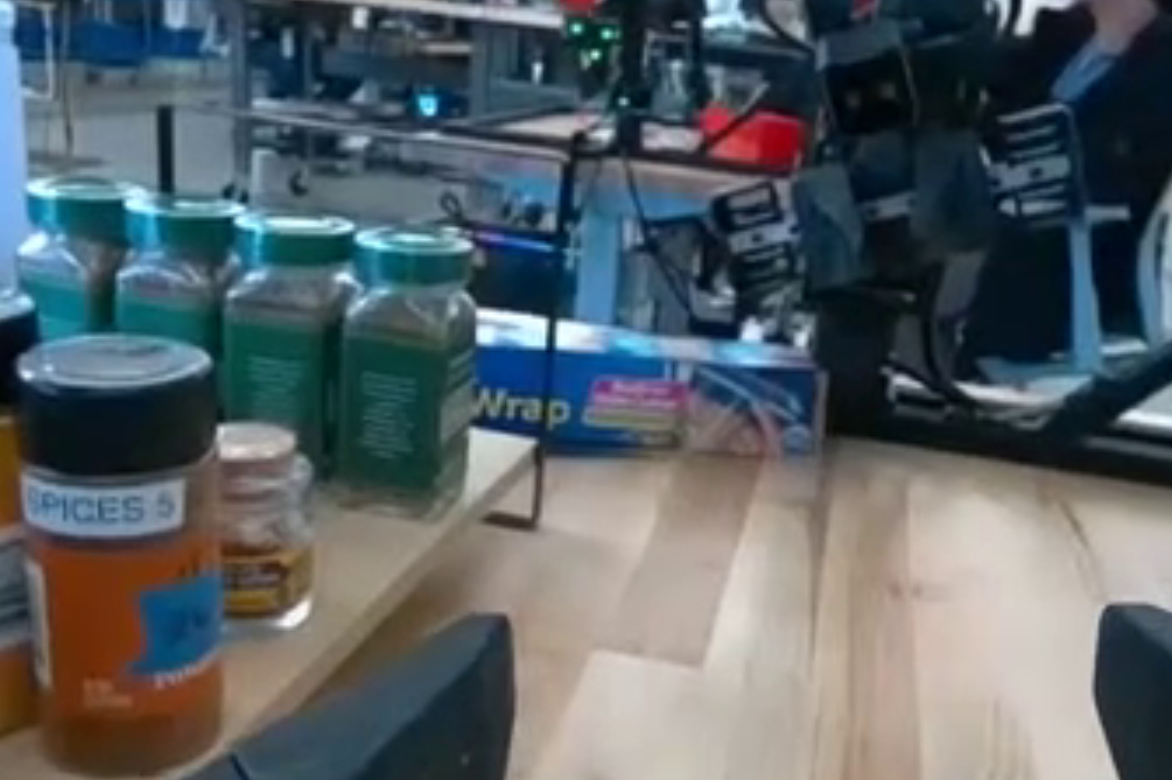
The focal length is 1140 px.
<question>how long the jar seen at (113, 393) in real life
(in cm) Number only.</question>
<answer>11.1</answer>
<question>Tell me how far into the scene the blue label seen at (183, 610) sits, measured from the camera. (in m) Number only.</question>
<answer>0.282</answer>
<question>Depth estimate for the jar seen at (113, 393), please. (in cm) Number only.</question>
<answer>25.5</answer>
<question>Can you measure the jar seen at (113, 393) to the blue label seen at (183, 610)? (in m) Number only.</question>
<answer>0.059</answer>
